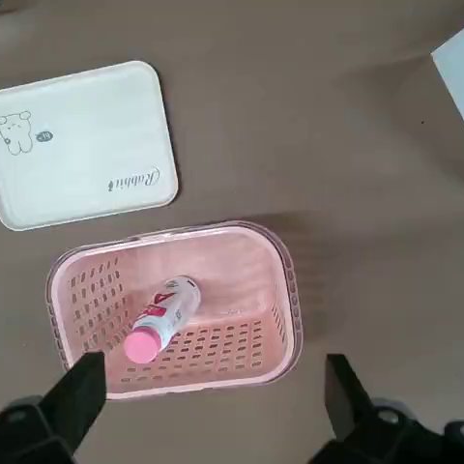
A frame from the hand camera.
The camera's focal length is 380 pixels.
Say how far the tool tip is from the perforated plastic pink basket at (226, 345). 15.8 inches.
